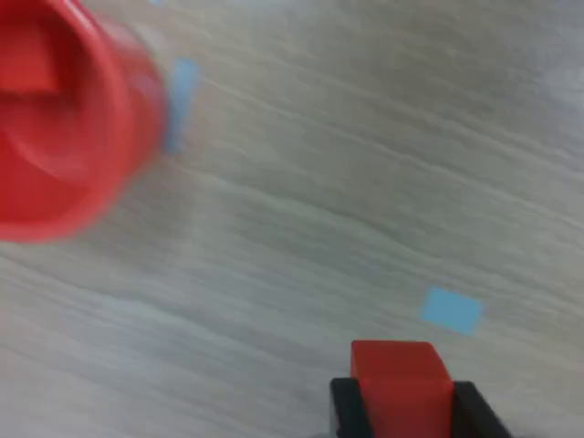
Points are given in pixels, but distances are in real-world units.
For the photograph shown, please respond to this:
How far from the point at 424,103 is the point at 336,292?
0.336ft

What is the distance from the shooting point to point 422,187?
0.27m

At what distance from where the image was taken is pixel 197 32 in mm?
253

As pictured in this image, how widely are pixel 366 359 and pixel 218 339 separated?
15.2 centimetres

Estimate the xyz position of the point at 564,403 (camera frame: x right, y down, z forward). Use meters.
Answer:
(0.142, 0.095, 0.293)

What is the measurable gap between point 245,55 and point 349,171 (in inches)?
2.83

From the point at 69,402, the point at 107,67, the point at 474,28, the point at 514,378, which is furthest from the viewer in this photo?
the point at 69,402

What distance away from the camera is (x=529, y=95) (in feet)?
0.82

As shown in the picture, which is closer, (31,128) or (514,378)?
(31,128)

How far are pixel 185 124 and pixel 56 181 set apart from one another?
6.8 centimetres

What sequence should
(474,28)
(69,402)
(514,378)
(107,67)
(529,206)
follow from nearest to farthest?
(107,67) → (474,28) → (529,206) → (514,378) → (69,402)

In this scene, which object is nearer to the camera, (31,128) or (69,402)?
(31,128)

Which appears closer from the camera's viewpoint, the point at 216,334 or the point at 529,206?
the point at 529,206

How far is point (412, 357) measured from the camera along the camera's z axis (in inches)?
6.42

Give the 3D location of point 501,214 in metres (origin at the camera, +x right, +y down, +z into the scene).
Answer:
(0.100, -0.003, 0.267)

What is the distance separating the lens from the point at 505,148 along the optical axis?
0.846 ft

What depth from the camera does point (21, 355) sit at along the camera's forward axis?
1.020 ft

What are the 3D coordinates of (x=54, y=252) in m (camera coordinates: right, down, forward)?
(-0.123, 0.016, 0.291)

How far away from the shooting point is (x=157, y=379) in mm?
309

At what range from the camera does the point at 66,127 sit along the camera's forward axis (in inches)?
10.51

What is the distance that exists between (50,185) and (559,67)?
0.774 feet

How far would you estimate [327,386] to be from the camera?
0.989 ft

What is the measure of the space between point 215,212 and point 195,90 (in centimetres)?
5.9
